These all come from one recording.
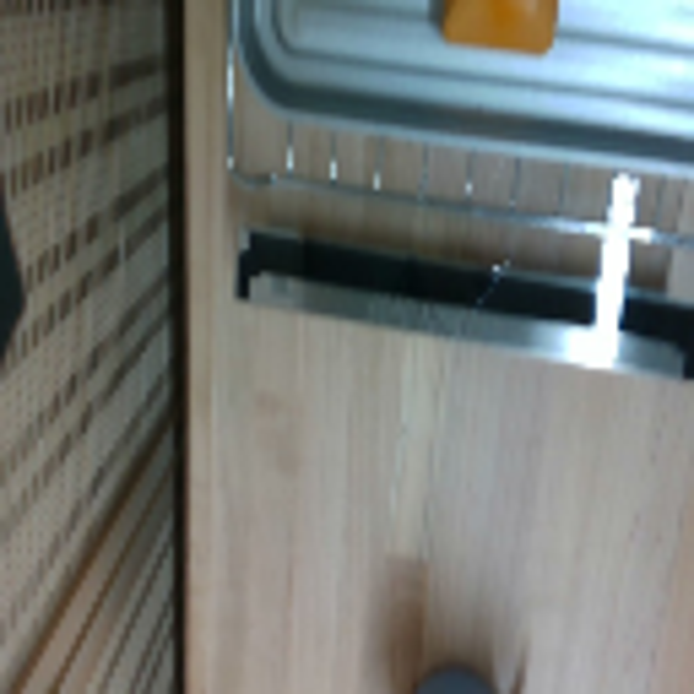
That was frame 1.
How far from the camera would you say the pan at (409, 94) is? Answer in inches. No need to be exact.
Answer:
13 in
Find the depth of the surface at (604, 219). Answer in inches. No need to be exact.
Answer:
15 in
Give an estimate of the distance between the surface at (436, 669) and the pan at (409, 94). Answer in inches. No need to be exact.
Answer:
12 in
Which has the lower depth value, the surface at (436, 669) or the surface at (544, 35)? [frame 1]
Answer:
the surface at (544, 35)
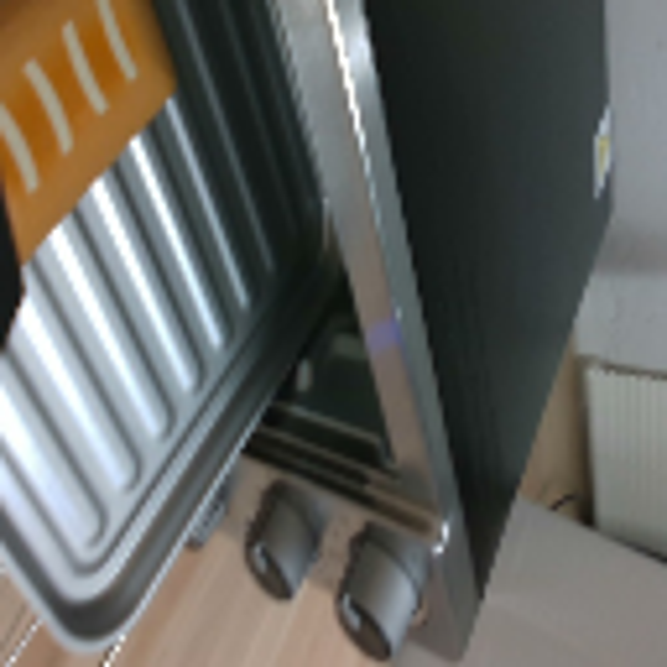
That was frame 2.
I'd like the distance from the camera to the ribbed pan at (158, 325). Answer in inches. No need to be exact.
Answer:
11 in
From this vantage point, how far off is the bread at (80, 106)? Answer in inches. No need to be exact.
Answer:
8 in
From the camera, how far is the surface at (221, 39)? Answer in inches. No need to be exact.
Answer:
11 in
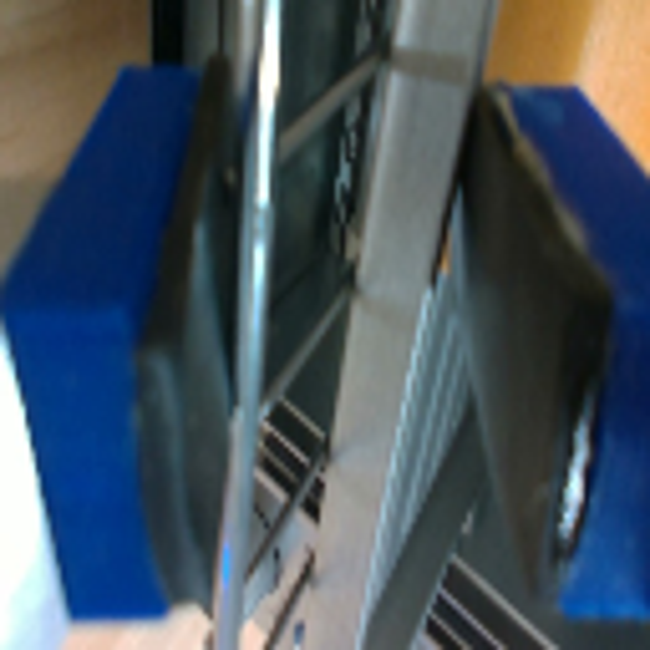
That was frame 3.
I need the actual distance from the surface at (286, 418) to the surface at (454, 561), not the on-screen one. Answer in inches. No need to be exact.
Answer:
3 in
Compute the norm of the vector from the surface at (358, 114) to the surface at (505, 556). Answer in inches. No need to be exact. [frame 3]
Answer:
6 in
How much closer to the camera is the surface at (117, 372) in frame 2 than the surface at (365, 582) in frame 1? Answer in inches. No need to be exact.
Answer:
8 in
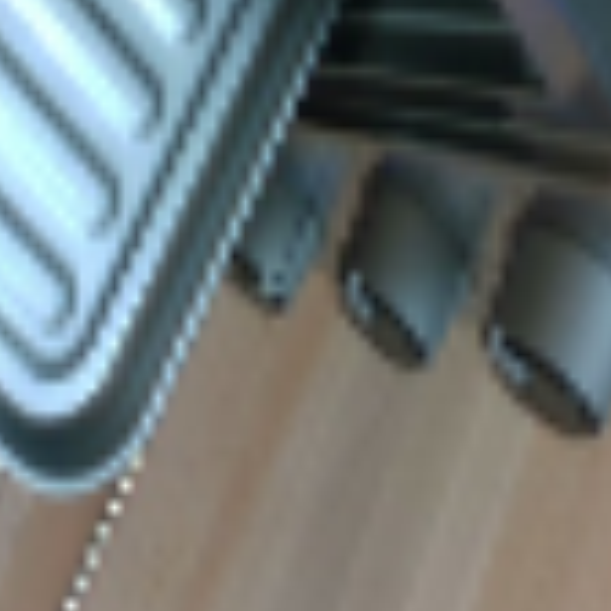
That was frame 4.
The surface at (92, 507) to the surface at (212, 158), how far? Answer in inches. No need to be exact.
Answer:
5 in
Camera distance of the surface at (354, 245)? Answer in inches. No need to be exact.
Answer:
14 in
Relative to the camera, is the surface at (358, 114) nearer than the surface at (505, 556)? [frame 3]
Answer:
no
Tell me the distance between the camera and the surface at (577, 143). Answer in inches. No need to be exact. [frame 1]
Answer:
12 in
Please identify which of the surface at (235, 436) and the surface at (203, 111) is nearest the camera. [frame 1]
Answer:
the surface at (203, 111)
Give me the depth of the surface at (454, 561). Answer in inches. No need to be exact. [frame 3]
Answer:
9 in
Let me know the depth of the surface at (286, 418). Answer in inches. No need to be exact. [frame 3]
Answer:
10 in
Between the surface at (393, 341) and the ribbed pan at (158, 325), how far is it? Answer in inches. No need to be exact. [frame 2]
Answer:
4 in
